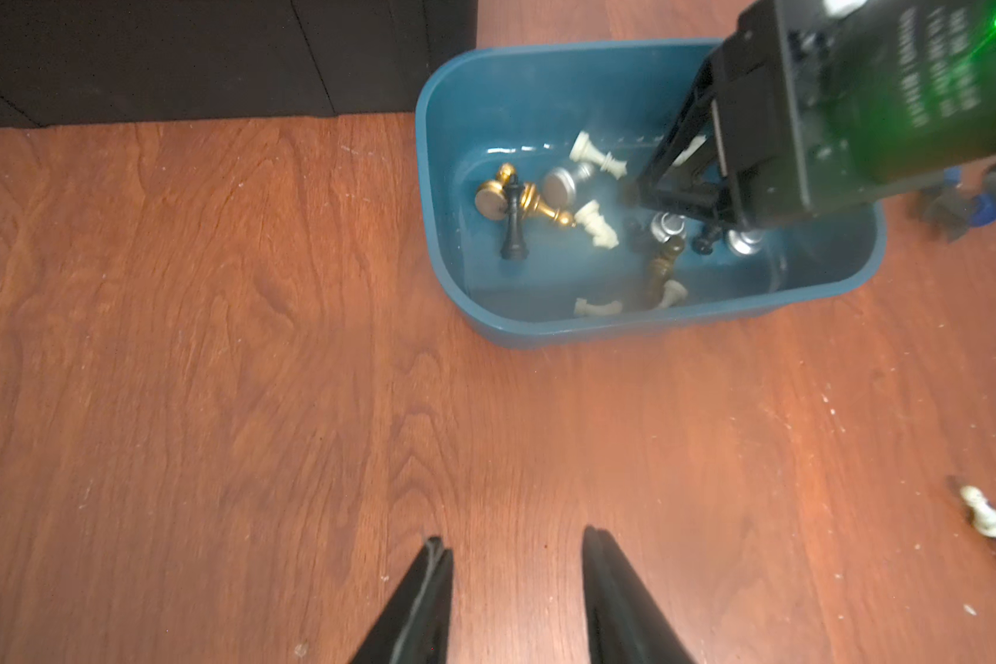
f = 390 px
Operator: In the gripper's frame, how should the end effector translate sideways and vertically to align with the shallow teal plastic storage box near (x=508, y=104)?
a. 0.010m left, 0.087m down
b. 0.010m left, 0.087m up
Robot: b
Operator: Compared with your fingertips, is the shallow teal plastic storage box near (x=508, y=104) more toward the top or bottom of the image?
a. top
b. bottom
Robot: a
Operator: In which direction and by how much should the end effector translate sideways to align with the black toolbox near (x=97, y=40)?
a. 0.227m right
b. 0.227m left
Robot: b
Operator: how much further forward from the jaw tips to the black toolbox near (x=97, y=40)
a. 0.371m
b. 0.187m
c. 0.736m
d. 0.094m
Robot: b
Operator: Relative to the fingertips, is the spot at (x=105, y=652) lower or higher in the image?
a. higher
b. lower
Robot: b
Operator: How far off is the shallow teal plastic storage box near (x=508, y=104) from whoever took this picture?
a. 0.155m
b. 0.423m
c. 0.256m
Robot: c
